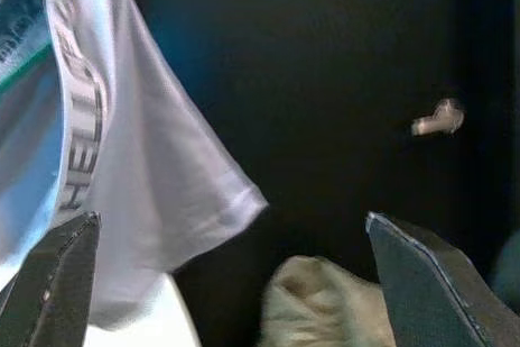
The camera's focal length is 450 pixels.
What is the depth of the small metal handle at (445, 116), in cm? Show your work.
Real size ≈ 11.6 cm
Edges: (419, 136), (462, 105)
Apparent size = √((462 - 419)² + (136 - 105)²) = 53 px
Distance = focal length × real size / apparent size = 450 × 11.6 / 53 = 98.5 cm
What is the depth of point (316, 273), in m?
0.998
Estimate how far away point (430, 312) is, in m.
0.083
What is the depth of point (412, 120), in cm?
100.9
